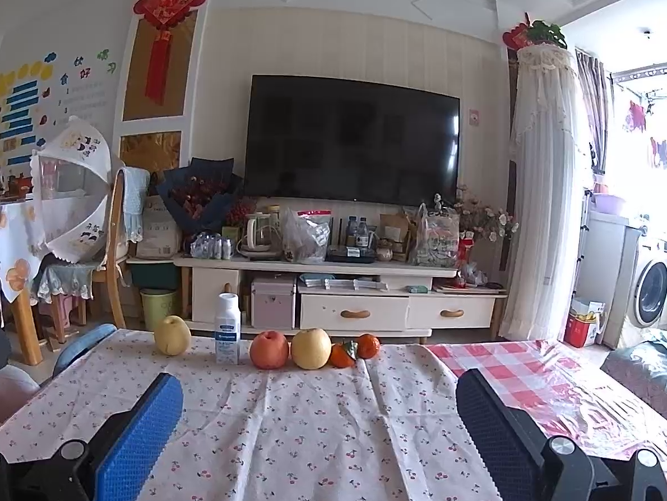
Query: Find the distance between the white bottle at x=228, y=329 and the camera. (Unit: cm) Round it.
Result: 64 cm.
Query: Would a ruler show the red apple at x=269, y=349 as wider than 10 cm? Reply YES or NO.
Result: NO
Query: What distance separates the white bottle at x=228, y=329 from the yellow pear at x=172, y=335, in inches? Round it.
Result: They're about 5 in apart.
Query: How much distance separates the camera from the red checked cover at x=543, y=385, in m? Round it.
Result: 0.59 m from the camera.
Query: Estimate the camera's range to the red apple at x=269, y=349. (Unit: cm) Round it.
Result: Looks like 63 cm.
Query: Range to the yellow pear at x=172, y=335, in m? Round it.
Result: About 0.64 m.
